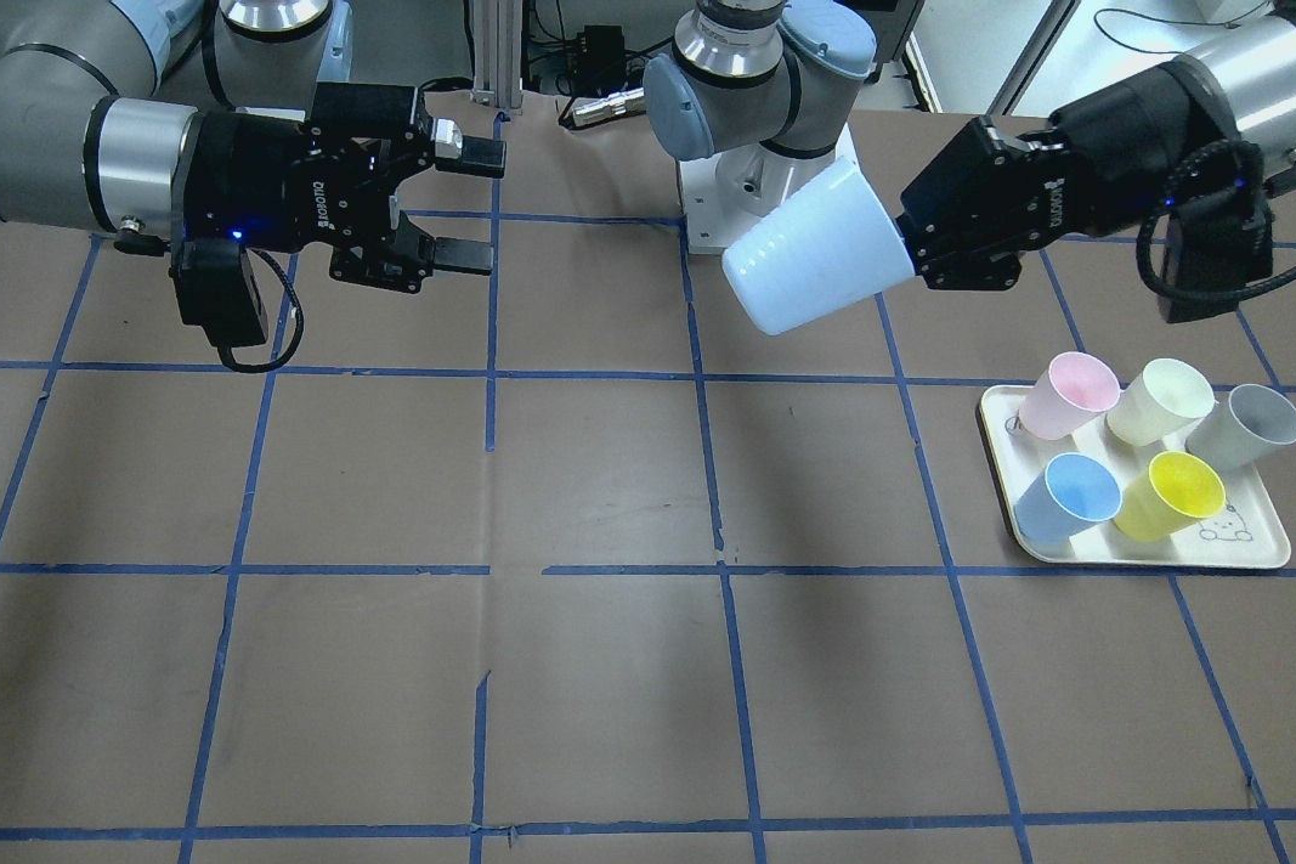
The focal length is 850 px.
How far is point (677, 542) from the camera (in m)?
0.874
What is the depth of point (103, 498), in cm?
86.9
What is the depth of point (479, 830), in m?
0.735
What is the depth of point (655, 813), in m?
0.746
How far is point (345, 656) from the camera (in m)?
0.802
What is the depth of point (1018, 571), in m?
0.874
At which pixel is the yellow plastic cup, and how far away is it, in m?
(1175, 491), 0.884 m
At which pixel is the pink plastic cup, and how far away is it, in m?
(1073, 389), 0.942 m
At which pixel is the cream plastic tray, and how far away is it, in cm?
(1091, 493), 86.8 cm
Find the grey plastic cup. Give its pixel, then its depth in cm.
(1237, 430), 89.6 cm
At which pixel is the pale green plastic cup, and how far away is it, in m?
(1167, 394), 0.939 m
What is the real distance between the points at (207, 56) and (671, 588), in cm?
74.7
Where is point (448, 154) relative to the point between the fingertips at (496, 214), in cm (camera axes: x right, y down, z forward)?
-2.2, -1.7, -5.5
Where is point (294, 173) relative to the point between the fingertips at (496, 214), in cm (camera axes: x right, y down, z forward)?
-10.9, -1.1, -4.2
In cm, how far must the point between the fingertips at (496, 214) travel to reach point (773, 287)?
17.0
